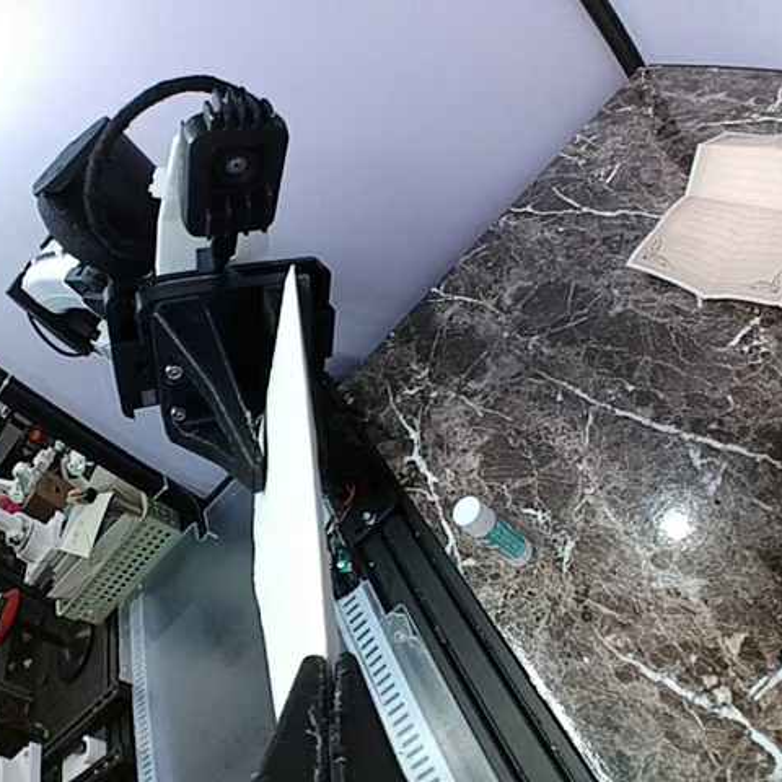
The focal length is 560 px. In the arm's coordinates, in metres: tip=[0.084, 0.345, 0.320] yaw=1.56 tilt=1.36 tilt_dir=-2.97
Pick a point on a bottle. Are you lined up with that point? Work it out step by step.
Bottle: at (470, 514)
Going straight down, the gripper lands at: (664, 761)
Error right in the image ≈ -0.066 m
Error up in the image ≈ 0.190 m
Image right, in the arm's axes = (cos(yaw), sin(yaw)) = (cos(1.56), sin(1.56)) = (0.011, 1.000)
Image up, in the arm's axes = (-sin(yaw), cos(yaw)) = (-1.000, 0.011)
Move = error right × image right + error up × image up = -0.066 × (0.011, 1.000) + 0.190 × (-1.000, 0.011) = (-0.191, -0.064) m
Target = tip + move = (0.084, 0.345) + (-0.191, -0.064) = (-0.107, 0.281) m
Distance to move = √((-0.191)² + (-0.064)²) = 0.201 m
Lined up (within 0.02 m)? 0.201 ≥ 0.02, so no
